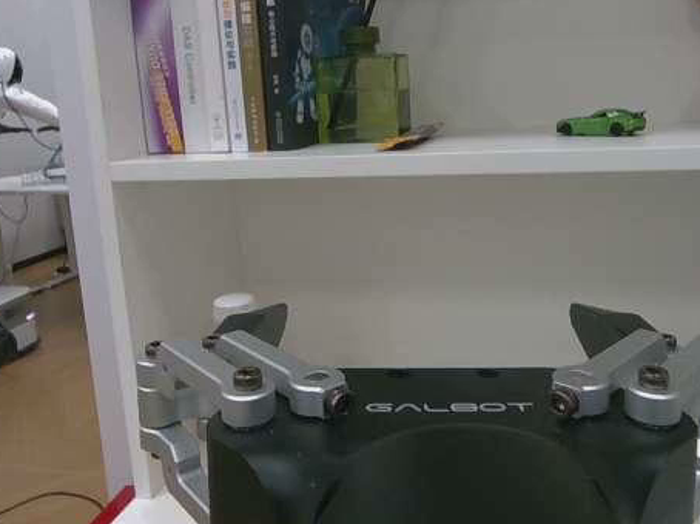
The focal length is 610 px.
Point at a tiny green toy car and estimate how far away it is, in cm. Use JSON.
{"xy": [600, 122], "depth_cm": 56.2}
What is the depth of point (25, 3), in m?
4.226
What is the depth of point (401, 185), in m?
0.759
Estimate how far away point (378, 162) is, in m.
0.513
